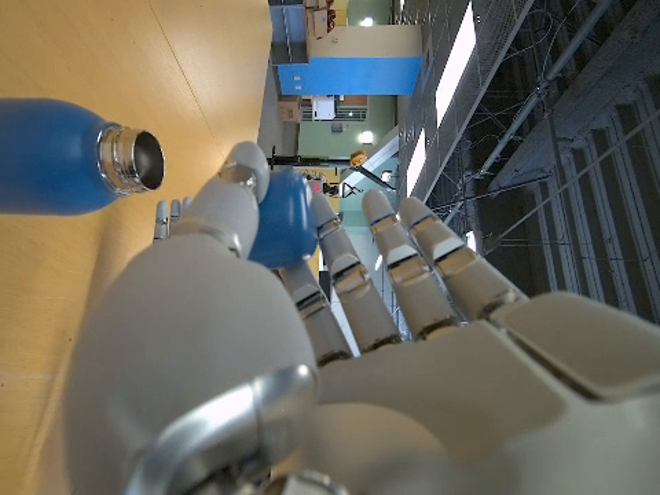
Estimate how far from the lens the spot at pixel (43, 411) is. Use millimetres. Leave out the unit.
349

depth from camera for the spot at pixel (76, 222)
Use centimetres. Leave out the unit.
39.9

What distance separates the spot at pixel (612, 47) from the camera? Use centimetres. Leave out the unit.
302.6

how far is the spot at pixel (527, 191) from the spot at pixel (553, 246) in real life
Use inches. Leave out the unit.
39.0

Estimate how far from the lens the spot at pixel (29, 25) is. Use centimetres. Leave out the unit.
33.4

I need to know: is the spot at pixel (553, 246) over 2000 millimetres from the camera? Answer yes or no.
yes

